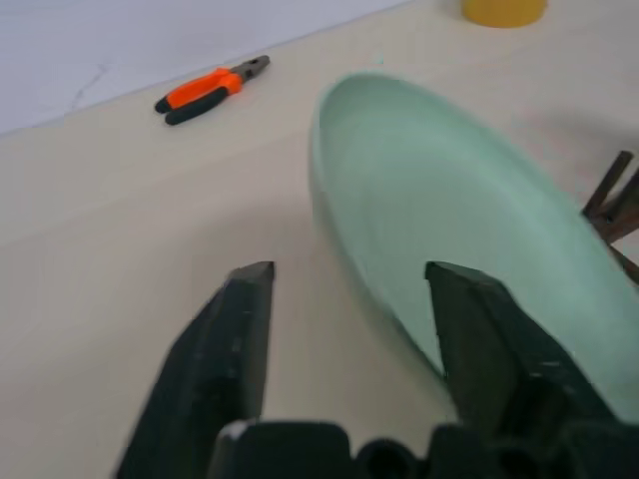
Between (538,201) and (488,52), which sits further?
(488,52)

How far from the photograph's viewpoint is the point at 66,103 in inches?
18.39

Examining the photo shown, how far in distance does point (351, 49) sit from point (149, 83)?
0.265m

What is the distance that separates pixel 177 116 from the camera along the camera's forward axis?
1.429 ft

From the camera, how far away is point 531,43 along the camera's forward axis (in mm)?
479

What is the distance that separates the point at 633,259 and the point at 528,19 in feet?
1.210

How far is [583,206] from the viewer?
0.314 meters

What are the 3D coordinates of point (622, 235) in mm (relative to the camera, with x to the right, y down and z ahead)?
(233, -5, 296)

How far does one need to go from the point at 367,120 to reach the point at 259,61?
0.349 meters

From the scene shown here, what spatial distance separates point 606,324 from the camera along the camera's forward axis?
0.212m

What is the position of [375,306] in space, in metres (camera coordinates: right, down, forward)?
(0.015, 0.018, 0.106)

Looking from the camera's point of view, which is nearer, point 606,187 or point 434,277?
point 434,277

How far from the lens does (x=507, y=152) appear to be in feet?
0.819

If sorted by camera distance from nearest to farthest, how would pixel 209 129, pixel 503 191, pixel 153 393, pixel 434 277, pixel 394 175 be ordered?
pixel 153 393 → pixel 434 277 → pixel 394 175 → pixel 503 191 → pixel 209 129

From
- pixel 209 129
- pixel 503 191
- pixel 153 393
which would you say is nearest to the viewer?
pixel 153 393

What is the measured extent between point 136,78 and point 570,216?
492mm

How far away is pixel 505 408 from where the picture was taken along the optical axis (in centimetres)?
7.3

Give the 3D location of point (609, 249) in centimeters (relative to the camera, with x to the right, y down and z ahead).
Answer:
(21.7, 0.6, 28.9)

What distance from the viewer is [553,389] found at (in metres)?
0.068

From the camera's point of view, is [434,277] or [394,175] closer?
[434,277]

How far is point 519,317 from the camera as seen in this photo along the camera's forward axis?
7.4cm

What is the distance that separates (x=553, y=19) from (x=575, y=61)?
101 millimetres

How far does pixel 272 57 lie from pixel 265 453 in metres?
0.543
